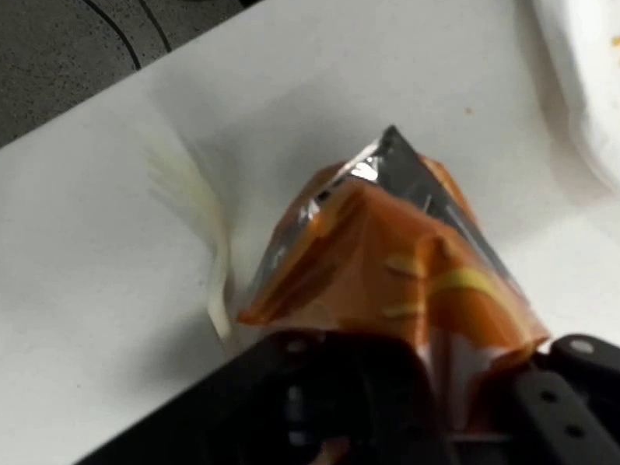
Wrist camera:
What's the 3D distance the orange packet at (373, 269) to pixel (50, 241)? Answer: 12.6 cm
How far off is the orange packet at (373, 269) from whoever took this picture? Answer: 12.2 cm
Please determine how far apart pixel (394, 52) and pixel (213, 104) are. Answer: 5.9 cm
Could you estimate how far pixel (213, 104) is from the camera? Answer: 18.4 cm
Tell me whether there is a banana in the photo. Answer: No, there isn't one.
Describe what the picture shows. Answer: A black gripper is at a shiny, crinkled orange and silver packet over a white surface, with a pale fork lying to the left and part of a white object at the upper right.
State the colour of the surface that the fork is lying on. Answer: The surface is white.
